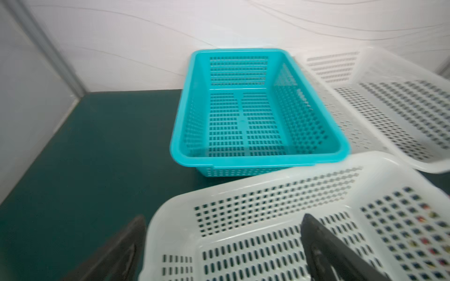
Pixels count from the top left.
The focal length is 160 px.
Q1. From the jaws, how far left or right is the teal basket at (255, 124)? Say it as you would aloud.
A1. nine centimetres to the right

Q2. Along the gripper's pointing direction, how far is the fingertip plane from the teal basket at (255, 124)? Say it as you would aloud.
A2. thirty centimetres

